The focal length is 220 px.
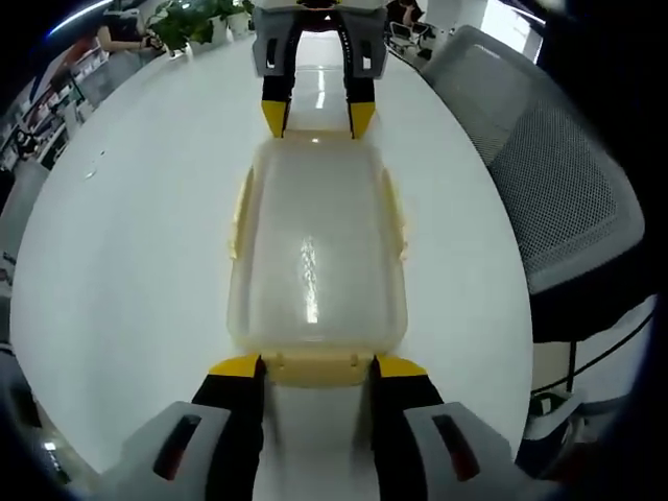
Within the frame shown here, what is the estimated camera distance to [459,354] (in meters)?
0.125

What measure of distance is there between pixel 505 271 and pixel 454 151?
0.471 feet

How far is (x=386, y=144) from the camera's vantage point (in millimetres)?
198

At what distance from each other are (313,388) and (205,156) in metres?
0.229

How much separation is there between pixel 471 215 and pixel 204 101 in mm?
382

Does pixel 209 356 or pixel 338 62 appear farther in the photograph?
pixel 338 62

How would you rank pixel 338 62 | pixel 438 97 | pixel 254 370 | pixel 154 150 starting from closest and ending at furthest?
pixel 254 370 → pixel 154 150 → pixel 438 97 → pixel 338 62

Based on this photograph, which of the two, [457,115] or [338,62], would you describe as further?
[338,62]

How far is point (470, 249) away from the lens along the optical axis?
156 mm

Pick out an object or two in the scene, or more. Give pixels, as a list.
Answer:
- clear plastic food container [315, 256]
- mesh-backed chair [543, 177]
- round white table [125, 261]

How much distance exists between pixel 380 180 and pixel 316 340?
0.133 metres

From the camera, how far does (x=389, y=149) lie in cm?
19.5

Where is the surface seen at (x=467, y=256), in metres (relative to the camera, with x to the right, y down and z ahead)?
(0.113, 0.003, 0.154)

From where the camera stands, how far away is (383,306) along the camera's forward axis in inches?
5.21

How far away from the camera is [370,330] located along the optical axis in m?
0.126

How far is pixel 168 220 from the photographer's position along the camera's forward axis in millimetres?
159

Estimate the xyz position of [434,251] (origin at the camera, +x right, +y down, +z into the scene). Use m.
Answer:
(0.082, -0.001, 0.155)

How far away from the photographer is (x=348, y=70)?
0.410ft
